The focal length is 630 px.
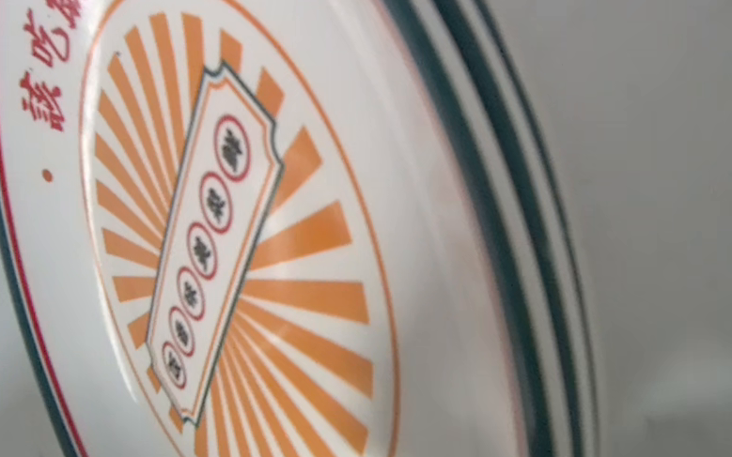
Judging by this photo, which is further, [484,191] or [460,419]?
[460,419]

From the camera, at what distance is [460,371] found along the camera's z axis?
8.0 cm

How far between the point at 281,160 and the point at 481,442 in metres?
0.053

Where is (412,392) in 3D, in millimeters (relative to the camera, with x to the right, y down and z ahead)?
(7, 23, 94)

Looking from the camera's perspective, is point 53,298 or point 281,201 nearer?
point 281,201

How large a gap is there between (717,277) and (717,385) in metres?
0.013

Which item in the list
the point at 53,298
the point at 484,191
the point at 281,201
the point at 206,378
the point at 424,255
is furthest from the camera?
the point at 53,298

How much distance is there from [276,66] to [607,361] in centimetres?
6.5

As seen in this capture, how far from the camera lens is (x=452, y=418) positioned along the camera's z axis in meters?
0.085

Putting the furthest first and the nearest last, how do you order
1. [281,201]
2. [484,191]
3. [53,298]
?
[53,298], [281,201], [484,191]

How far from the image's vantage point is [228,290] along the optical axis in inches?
5.06

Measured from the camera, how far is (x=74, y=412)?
19.2 cm

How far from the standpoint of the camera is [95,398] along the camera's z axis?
18.8 cm

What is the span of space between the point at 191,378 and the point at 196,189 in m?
0.046

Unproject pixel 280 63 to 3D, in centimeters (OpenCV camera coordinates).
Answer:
(-1.2, -2.4, 10.0)

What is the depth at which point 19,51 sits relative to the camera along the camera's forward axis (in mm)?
162

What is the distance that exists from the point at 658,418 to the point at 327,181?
57 mm

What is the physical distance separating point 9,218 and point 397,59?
0.158m

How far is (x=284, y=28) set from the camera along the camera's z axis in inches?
3.75

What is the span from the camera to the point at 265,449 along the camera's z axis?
0.436 ft

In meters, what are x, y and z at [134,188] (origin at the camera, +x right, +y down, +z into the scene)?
(-0.051, -0.009, 0.151)

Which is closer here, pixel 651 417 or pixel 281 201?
pixel 651 417

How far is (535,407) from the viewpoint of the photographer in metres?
0.063
